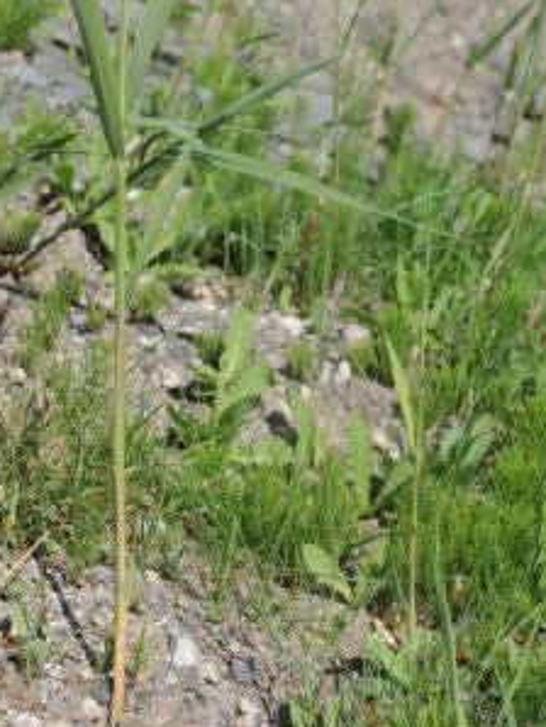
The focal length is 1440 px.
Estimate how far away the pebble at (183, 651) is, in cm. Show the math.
Opposite edges: (184, 633), (184, 670)
Real span ≈ 5.9 cm
Apparent span = 670 - 633 = 37 px
Distance from the camera = focal length · real span / apparent span = 1440 · 5.9 / 37 = 229.6 cm
